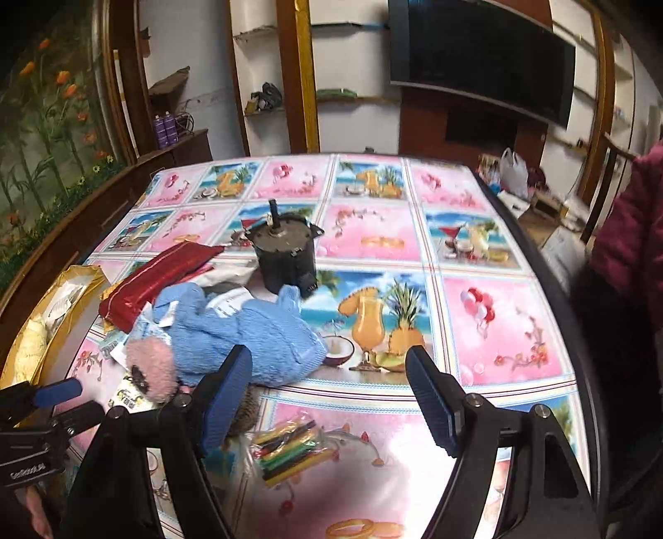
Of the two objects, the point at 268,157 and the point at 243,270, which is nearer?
the point at 243,270

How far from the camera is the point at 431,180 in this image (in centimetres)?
42.7

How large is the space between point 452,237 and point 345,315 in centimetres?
18.9

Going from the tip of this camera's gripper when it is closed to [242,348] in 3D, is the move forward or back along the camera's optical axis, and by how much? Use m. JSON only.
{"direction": "back", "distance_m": 0.022}

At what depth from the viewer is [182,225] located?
377 millimetres

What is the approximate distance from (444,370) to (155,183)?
0.690 metres

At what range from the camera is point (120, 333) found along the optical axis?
0.597 feet

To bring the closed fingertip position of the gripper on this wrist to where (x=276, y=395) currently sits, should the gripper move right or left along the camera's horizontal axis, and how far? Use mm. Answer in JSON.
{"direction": "left", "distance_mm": 41}

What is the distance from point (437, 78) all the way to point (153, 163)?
1.586 meters

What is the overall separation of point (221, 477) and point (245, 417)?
0.053 meters

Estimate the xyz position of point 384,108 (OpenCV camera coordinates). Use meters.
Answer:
(0.324, -0.989, 1.202)

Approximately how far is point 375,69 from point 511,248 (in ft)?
4.419

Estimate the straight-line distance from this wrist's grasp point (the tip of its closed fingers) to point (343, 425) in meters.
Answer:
0.075

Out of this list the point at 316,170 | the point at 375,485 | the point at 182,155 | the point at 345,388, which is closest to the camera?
the point at 375,485

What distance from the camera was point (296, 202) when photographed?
39.0 centimetres

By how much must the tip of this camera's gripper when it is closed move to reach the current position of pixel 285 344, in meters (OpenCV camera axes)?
(-0.029, 0.005, 0.031)

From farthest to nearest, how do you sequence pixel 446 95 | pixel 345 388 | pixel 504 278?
pixel 446 95 > pixel 504 278 > pixel 345 388

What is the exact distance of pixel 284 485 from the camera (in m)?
0.130

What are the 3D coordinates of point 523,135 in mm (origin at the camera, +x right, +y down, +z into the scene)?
(1252, -932, 1075)

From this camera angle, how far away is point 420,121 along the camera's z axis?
1.202 metres

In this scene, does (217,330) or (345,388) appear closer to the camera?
(217,330)

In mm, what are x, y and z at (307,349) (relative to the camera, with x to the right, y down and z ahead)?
(-14, 47, 170)

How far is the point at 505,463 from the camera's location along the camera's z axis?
0.119 metres

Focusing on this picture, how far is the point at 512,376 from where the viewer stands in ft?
0.555

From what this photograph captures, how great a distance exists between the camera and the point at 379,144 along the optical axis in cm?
135.7

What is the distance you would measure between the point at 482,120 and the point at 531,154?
44.7cm
